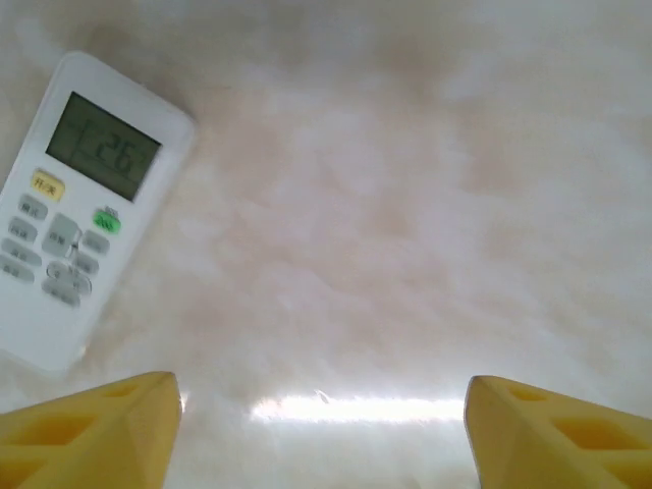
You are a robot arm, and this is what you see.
What's the left-right and up-down distance between where the gripper is pointing and the white remote control (cm)? Digits only. Count right and up as positive.
=> -8.5, +3.9
How much farther forward along the gripper's axis is the white remote control than the fingertips (cm)? Digits only.
=> 8.7
